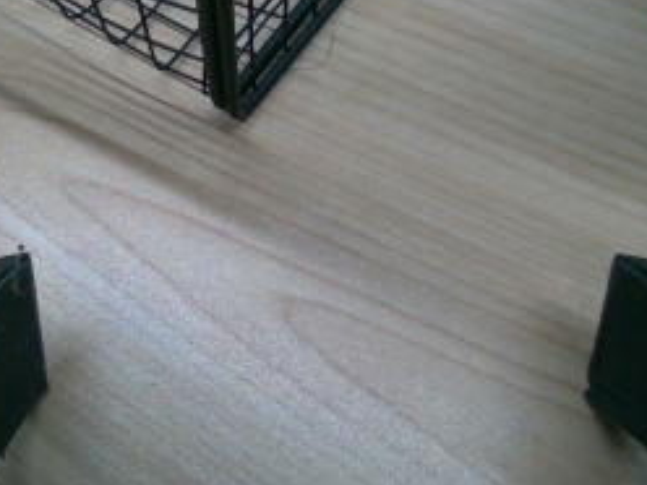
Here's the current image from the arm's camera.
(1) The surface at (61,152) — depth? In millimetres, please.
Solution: Roughly 110 millimetres from the viewpoint.
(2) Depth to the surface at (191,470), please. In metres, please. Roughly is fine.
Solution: The camera is 0.09 metres from the surface at (191,470).
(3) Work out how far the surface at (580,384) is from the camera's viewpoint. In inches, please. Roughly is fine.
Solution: Maybe 4 inches.
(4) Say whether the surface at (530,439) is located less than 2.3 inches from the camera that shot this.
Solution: No.
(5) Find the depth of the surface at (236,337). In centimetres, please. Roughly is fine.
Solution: The camera is 10 centimetres from the surface at (236,337).
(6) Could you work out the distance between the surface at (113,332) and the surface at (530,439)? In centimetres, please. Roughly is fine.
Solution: Somewhere around 7 centimetres.
